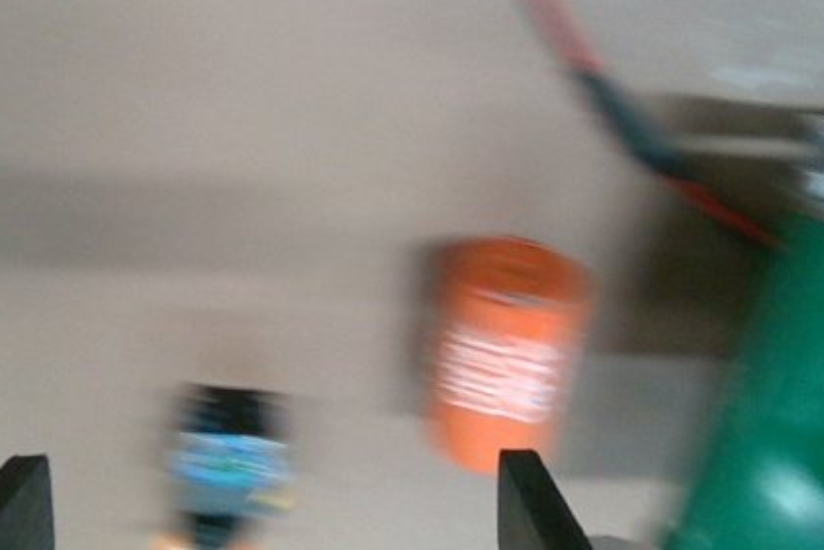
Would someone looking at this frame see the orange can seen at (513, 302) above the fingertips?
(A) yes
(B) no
A
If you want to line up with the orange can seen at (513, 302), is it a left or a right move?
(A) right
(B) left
A
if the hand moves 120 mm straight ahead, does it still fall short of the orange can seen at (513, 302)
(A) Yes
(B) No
B
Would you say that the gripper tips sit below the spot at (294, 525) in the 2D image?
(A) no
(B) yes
A
